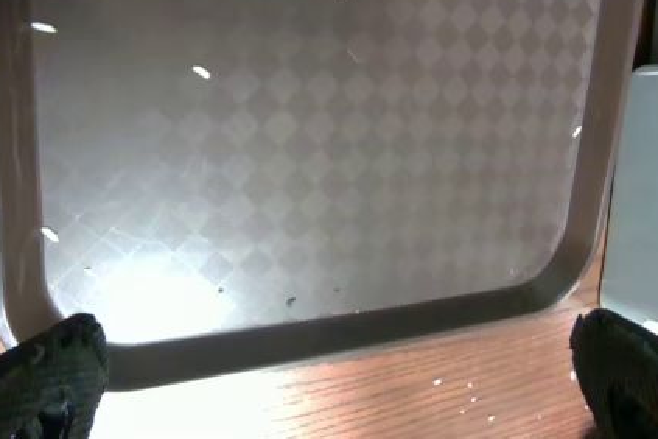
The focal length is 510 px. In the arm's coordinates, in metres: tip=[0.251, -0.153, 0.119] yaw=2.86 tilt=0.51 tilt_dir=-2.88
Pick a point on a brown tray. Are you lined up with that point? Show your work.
Brown tray: pixel (330, 200)
Where the gripper would land: (202, 185)
Offset right in the image ≈ 0.057 m
Offset up in the image ≈ -0.013 m
Image right, in the arm's axes = (cos(yaw), sin(yaw)) = (cos(2.86), sin(2.86)) = (-0.961, 0.278)
Image up, in the arm's axes = (-sin(yaw), cos(yaw)) = (-0.278, -0.961)
Move = offset right × image right + offset up × image up = 0.057 × (-0.961, 0.278) + (-0.013) × (-0.278, -0.961) = (-0.051, 0.028) m
Target = tip + move = (0.251, -0.153) + (-0.051, 0.028) = (0.200, -0.125) m
Length of the move = √((-0.051)² + 0.028²) = 0.058 m
Lined up (within 0.02 m)? 0.058 ≥ 0.02, so no
